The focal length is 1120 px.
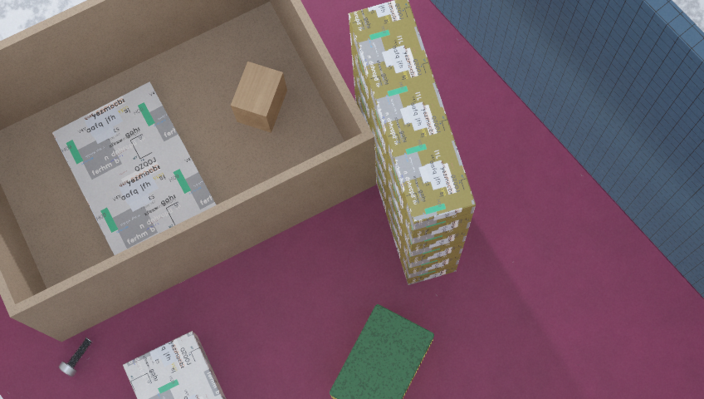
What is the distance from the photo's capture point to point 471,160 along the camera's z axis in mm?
1244

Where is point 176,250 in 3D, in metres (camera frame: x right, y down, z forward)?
(-0.172, 0.050, 1.103)

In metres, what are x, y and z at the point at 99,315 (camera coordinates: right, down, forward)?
(-0.266, 0.122, 1.182)

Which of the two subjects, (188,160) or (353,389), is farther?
(188,160)

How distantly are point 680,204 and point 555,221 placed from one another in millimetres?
143

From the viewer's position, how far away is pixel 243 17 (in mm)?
1293

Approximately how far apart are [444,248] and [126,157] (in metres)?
0.39

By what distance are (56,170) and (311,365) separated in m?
0.36

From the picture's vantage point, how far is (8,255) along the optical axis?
3.664 feet

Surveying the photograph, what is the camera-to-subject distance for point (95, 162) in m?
1.24

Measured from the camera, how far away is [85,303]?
3.674ft

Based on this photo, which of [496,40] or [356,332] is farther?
[496,40]

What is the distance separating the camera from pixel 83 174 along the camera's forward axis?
123.7 cm

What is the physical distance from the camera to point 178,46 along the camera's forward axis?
128.6cm

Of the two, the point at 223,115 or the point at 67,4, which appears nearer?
the point at 223,115

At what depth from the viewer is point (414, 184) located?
942 millimetres

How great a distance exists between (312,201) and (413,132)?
9.82 inches
